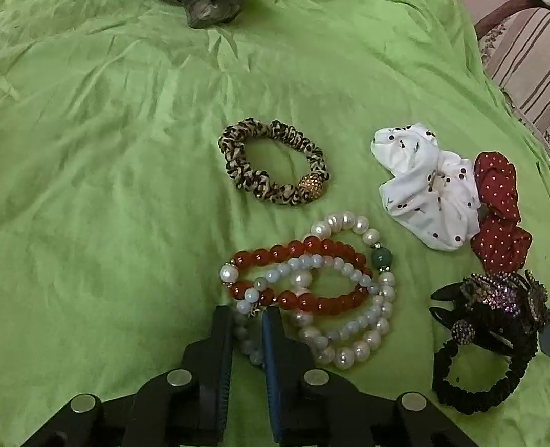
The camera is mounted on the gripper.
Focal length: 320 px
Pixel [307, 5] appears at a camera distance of 33.2 cm.
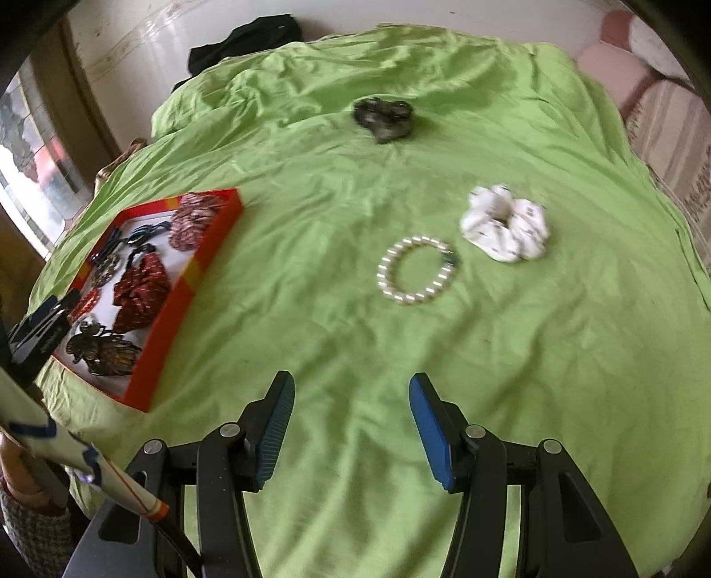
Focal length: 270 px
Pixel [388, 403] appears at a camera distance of 16.2 cm.
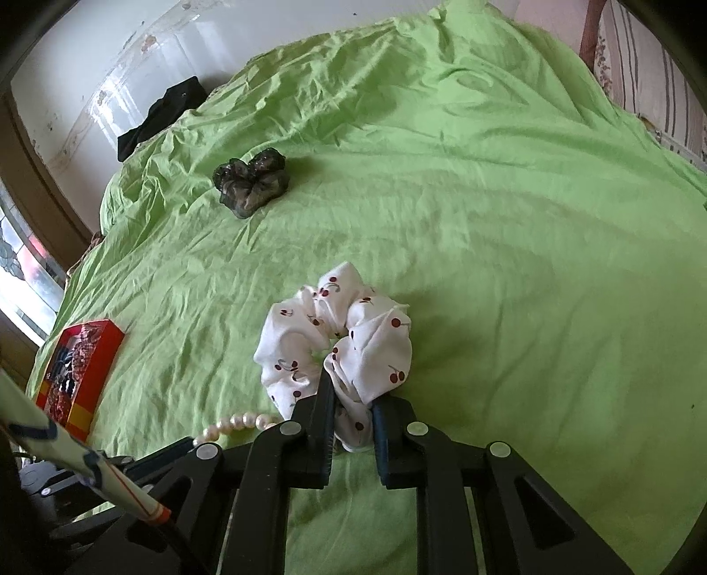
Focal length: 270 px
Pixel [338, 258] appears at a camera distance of 19.4 cm.
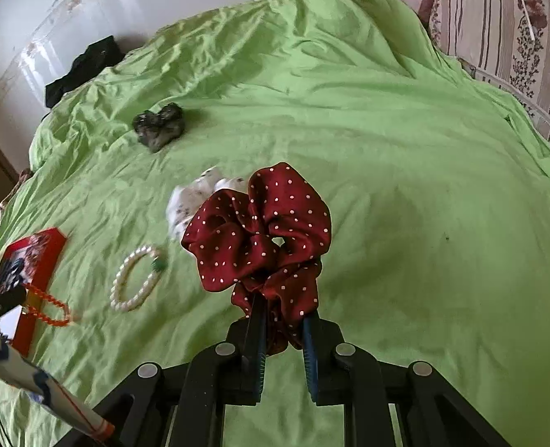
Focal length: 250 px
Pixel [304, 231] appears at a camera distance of 11.3 cm.
